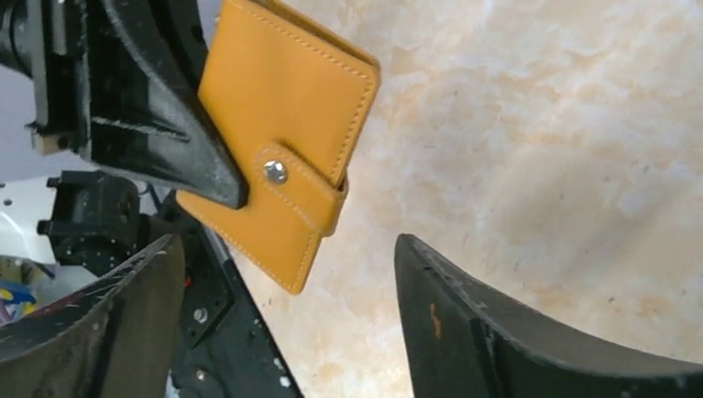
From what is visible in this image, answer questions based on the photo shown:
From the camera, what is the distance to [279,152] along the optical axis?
0.197 m

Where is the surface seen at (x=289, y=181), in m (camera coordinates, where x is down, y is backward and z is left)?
(-0.007, -0.199, 0.025)

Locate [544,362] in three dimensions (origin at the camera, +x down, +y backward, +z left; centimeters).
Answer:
(2.0, -6.8, -2.4)

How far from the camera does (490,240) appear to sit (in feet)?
1.112

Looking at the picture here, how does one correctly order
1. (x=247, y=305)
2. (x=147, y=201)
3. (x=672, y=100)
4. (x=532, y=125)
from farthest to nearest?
(x=147, y=201)
(x=247, y=305)
(x=532, y=125)
(x=672, y=100)

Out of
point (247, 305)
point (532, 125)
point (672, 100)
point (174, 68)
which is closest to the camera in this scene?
point (174, 68)

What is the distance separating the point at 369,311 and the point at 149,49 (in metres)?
0.245

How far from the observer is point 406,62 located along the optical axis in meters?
0.436

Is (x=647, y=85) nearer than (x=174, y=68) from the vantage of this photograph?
No

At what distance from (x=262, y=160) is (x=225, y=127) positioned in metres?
0.023

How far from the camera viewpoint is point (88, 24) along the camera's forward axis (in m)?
0.203

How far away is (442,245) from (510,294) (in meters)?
0.058

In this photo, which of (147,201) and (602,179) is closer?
(602,179)

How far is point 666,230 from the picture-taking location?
0.280m

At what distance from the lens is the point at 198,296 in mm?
500

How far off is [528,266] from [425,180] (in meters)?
0.100

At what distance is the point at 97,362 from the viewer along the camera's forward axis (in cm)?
8.1

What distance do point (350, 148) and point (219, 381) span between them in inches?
13.26

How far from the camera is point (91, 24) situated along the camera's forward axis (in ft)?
0.670

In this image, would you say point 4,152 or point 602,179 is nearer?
point 602,179

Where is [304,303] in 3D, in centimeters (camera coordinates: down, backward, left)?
(8.4, -42.4, 3.9)

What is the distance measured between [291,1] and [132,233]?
31.8cm

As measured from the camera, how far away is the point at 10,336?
74mm
